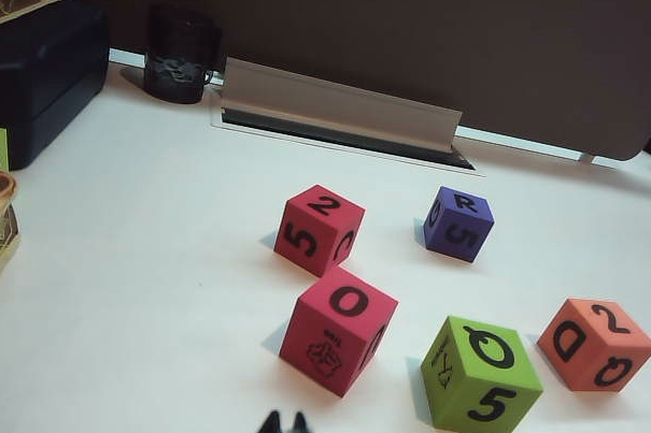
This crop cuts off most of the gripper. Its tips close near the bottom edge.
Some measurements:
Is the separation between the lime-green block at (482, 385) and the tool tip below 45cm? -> Yes.
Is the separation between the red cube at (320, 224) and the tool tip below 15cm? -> No.
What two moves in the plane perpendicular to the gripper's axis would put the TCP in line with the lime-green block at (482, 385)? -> Right 9.5cm, down 13.6cm.
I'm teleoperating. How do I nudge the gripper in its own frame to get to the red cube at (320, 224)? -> Left 0.4cm, down 9.8cm, forward 27.4cm.
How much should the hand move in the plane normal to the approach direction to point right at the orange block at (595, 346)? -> Right 19.9cm, down 16.6cm.
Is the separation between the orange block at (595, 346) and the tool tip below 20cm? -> No.
